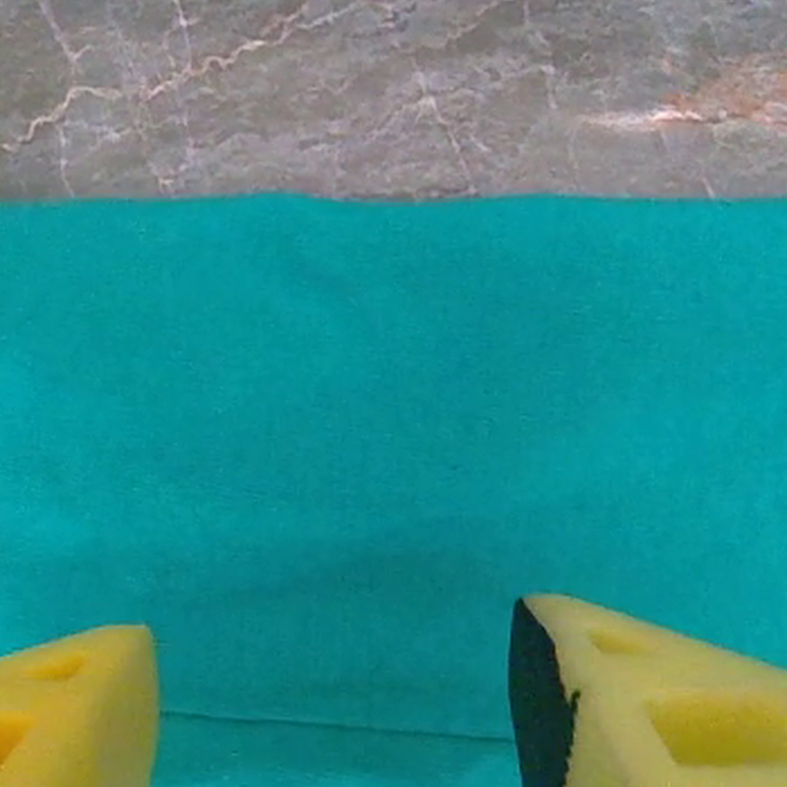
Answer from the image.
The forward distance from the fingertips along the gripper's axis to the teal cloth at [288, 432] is 26 mm.
